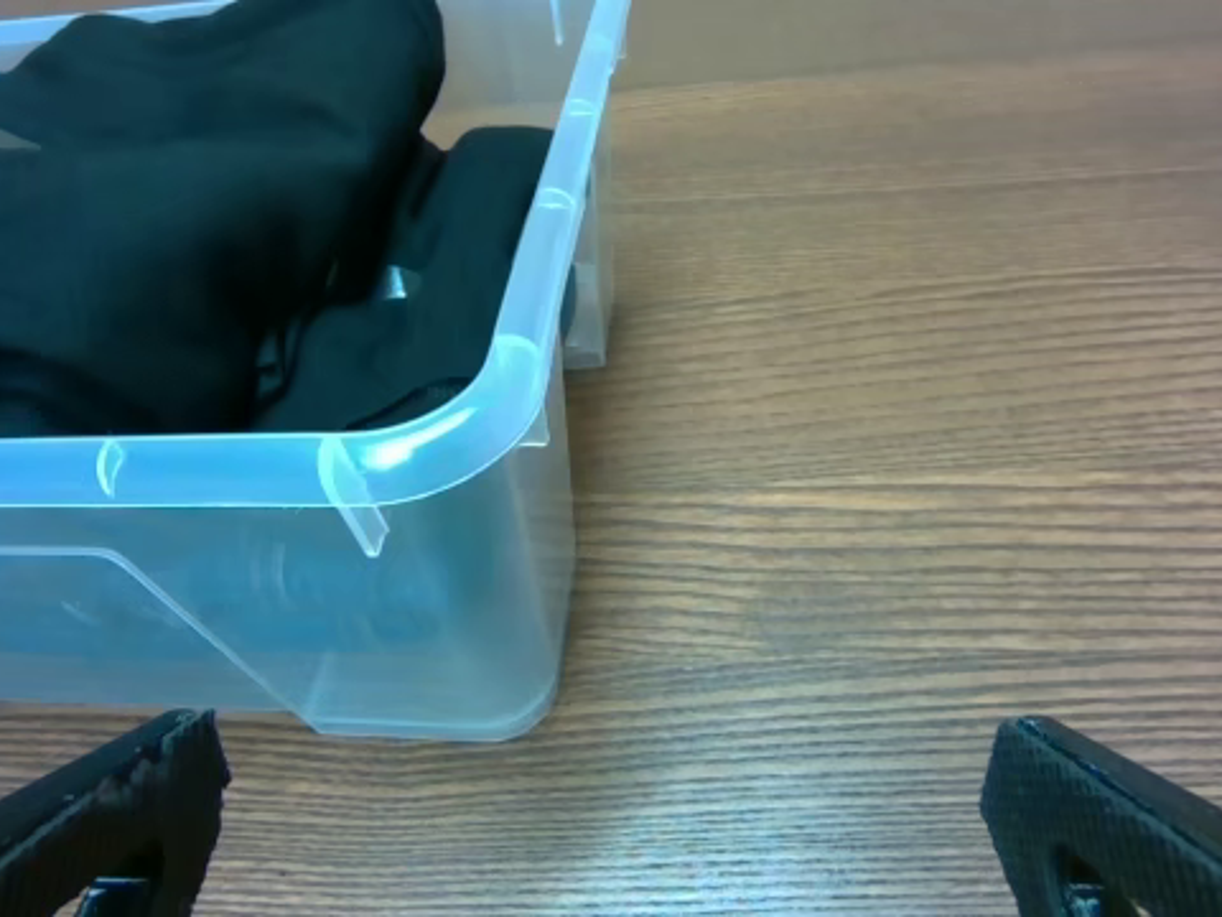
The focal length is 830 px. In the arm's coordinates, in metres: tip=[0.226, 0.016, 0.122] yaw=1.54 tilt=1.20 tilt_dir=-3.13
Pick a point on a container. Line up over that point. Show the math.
Container: pixel (319, 574)
Spot straight below the gripper: below the image
Offset right in the image ≈ -0.065 m
Offset up in the image ≈ 0.062 m
Image right, in the arm's axes = (cos(yaw), sin(yaw)) = (cos(1.54), sin(1.54)) = (0.031, 1.000)
Image up, in the arm's axes = (-sin(yaw), cos(yaw)) = (-1.000, 0.031)
Move = offset right · image right + offset up · image up = -0.065 · (0.031, 1.000) + 0.062 · (-1.000, 0.031) = (-0.064, -0.063) m
Goal = tip + move = (0.226, 0.016) + (-0.064, -0.063) = (0.162, -0.047) m
Distance to move = √((-0.064)² + (-0.063)²) = 0.090 m
Lined up to begin with (within 0.02 m)? 0.090 ≥ 0.02, so no
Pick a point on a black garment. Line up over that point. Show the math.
Black garment: pixel (54, 284)
Spot straight below the gripper: below the image
Offset right in the image ≈ -0.127 m
Offset up in the image ≈ 0.116 m
Image right, in the arm's axes = (cos(yaw), sin(yaw)) = (cos(1.54), sin(1.54)) = (0.031, 1.000)
Image up, in the arm's axes = (-sin(yaw), cos(yaw)) = (-1.000, 0.031)
Move = offset right · image right + offset up · image up = -0.127 · (0.031, 1.000) + 0.116 · (-1.000, 0.031) = (-0.120, -0.123) m
Goal = tip + move = (0.226, 0.016) + (-0.120, -0.123) = (0.106, -0.107) m
Distance to move = √((-0.120)² + (-0.123)²) = 0.172 m
Lined up to begin with (within 0.02 m)? 0.172 ≥ 0.02, so no
